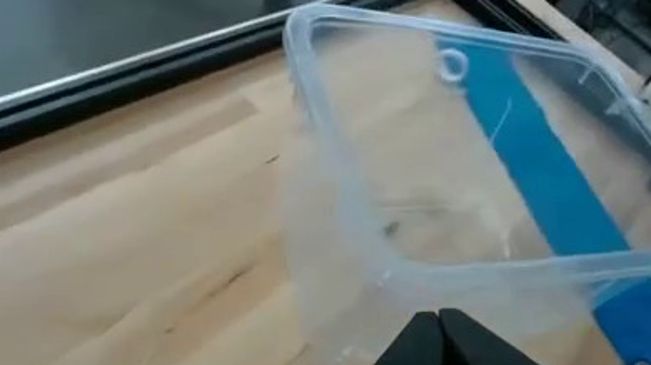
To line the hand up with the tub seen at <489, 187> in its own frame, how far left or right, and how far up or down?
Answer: right 8.0 centimeters, down 7.1 centimeters
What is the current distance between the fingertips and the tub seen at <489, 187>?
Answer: 41.5 centimeters
